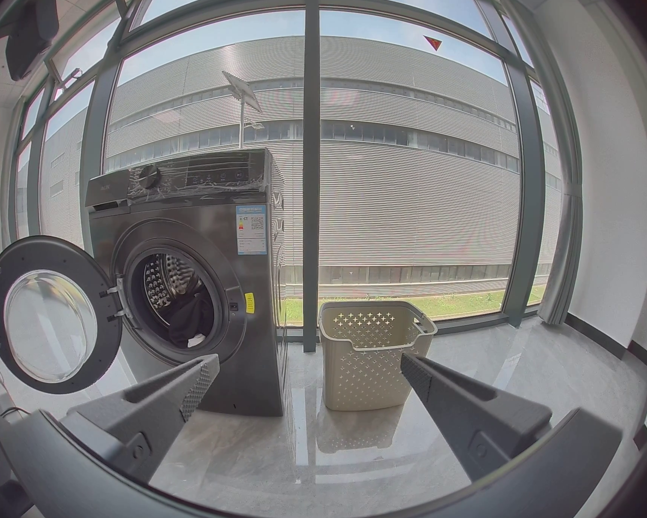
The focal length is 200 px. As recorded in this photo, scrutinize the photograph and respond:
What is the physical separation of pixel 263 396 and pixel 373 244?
0.795 m

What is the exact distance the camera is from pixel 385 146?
859 millimetres

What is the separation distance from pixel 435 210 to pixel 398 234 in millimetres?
251

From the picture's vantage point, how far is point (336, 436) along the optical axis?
20.42 inches

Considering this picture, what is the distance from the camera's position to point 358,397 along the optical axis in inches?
23.37

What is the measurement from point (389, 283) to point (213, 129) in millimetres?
1252

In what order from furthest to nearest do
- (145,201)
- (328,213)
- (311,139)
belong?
(328,213), (311,139), (145,201)

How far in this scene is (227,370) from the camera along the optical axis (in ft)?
1.608

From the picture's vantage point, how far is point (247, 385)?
512 millimetres

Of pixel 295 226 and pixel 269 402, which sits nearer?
pixel 269 402

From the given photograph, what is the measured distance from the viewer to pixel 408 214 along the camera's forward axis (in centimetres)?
93.7

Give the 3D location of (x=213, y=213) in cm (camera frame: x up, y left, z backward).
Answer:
(10.2, 24.1, -38.7)

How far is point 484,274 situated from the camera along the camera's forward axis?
1.090m

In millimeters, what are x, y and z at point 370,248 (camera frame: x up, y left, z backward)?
(51, -233, -961)

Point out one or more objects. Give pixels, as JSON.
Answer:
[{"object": "tall window", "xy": [416, 193]}]

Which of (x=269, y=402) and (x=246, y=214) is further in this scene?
(x=269, y=402)

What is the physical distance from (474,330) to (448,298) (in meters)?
0.327

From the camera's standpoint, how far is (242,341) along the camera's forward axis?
18.59 inches
